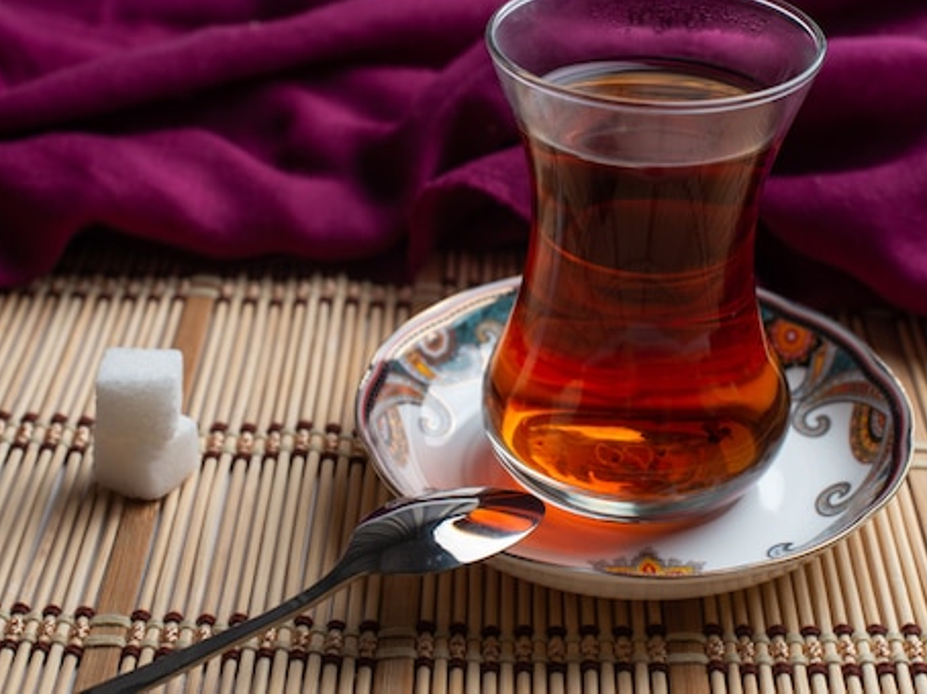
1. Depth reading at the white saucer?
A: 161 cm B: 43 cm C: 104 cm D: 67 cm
B: 43 cm
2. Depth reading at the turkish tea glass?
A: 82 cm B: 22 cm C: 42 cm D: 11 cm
C: 42 cm
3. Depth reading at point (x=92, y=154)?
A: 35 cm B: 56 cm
B: 56 cm
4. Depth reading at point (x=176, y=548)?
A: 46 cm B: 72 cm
A: 46 cm
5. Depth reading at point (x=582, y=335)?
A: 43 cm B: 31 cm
A: 43 cm
